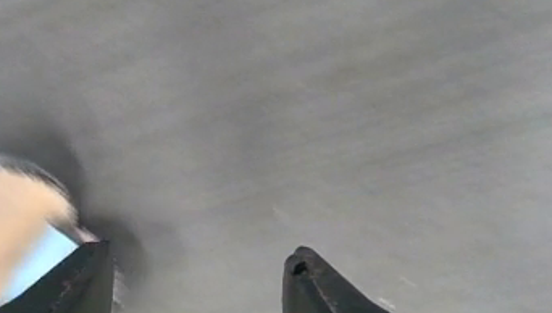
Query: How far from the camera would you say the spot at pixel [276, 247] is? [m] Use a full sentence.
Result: The spot at pixel [276, 247] sits 0.269 m from the camera.
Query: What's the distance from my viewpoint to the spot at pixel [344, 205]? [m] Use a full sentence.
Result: The spot at pixel [344, 205] is at a depth of 0.262 m.
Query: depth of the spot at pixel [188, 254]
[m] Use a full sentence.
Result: Relative to the camera, the spot at pixel [188, 254] sits at a depth of 0.276 m.
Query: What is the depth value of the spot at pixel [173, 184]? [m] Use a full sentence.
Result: The spot at pixel [173, 184] is at a depth of 0.273 m.
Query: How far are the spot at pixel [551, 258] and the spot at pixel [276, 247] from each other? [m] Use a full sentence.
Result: The direct distance between the spot at pixel [551, 258] and the spot at pixel [276, 247] works out to 0.097 m.
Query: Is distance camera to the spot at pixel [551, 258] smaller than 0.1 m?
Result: no
